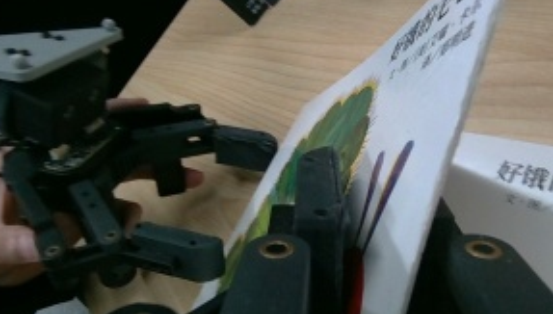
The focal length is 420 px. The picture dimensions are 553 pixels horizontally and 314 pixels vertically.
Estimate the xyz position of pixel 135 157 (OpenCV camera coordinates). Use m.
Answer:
(-0.078, 0.000, 0.245)

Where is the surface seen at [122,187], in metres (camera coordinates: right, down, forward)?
(-0.145, 0.029, 0.415)

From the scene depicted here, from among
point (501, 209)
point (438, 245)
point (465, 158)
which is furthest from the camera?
point (465, 158)

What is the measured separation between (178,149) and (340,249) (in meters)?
0.19

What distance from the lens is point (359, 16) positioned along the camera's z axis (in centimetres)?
28.1

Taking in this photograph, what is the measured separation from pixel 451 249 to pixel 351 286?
2.2 cm

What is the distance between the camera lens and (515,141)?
0.522 feet

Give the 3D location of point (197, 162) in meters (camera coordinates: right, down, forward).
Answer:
(-0.061, 0.004, 0.335)

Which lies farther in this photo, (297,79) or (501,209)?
(297,79)

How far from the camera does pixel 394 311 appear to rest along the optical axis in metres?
0.06

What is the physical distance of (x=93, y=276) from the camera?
0.37 metres

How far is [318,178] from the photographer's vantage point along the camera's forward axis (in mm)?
90

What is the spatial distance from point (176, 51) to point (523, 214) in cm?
44.5

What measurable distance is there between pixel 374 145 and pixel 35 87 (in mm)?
172

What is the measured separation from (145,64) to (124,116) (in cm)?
33.2

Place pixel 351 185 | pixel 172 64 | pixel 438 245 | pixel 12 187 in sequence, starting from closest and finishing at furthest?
pixel 438 245 < pixel 351 185 < pixel 12 187 < pixel 172 64

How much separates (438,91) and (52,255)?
6.62 inches

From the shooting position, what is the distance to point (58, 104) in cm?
20.6

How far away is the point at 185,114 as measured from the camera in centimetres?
27.0

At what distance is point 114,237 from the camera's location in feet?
0.61

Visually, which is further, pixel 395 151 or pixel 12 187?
pixel 12 187

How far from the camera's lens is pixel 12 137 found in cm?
21.1

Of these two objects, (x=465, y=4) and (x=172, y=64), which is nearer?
(x=465, y=4)
